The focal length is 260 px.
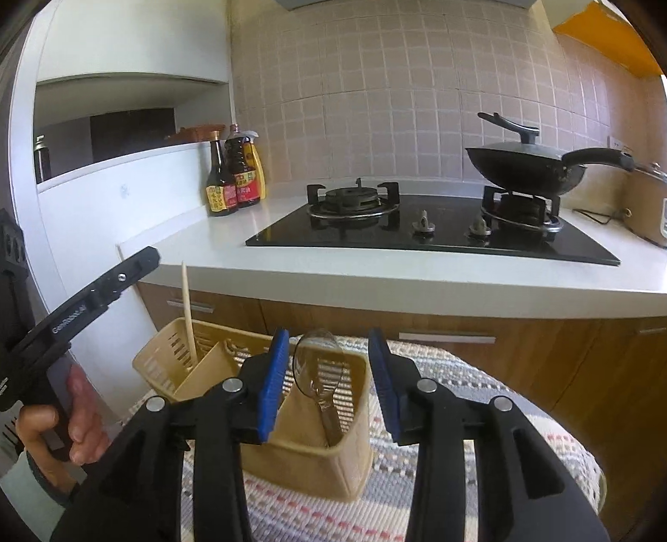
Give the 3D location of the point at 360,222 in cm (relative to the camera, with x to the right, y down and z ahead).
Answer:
(5.3, -9.6, 51.1)

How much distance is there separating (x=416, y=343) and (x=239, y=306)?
295mm

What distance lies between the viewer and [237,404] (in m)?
0.07

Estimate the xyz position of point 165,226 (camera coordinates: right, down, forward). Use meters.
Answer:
(-0.469, -0.127, 0.617)

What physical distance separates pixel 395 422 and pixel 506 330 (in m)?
0.33

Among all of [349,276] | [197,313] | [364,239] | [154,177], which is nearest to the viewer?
[349,276]

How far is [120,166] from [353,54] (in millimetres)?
775

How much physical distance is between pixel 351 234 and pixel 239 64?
0.90m

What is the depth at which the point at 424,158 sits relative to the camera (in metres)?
0.76

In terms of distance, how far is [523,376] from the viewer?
0.34 meters

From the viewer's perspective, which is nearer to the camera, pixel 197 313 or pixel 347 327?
pixel 347 327

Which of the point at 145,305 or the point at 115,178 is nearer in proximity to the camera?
the point at 115,178

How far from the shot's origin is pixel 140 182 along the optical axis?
51.9 cm

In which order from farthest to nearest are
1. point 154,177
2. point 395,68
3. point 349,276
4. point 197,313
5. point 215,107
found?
point 215,107, point 395,68, point 154,177, point 197,313, point 349,276

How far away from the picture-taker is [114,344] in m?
0.46

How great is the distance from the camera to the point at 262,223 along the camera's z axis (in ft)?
2.00

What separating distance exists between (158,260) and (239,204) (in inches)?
27.52

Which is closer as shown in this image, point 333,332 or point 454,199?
point 333,332

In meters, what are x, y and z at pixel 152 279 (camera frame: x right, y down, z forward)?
(-0.393, 0.018, 0.472)

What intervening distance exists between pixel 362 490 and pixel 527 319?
0.989 ft

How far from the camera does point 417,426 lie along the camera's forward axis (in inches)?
2.47

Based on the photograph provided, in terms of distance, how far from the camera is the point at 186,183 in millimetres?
686

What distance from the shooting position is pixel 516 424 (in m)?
0.05
